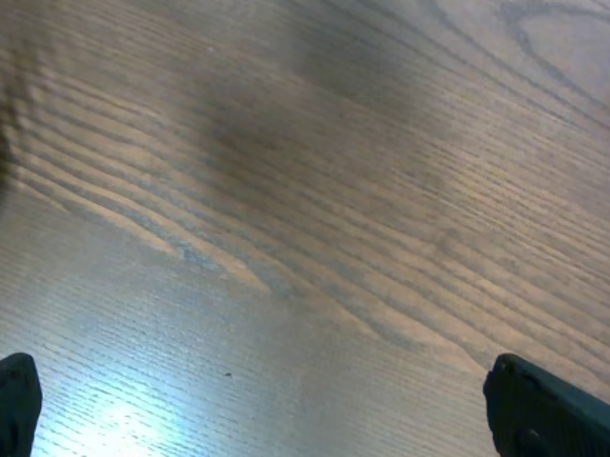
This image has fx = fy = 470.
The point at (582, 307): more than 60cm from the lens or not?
nope
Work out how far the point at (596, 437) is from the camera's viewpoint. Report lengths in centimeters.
6.9cm
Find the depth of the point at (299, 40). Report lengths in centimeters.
31.9cm
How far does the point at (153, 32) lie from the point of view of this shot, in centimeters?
30.0cm
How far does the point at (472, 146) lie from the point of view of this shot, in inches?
13.1in
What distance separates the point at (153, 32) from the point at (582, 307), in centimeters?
34.5cm
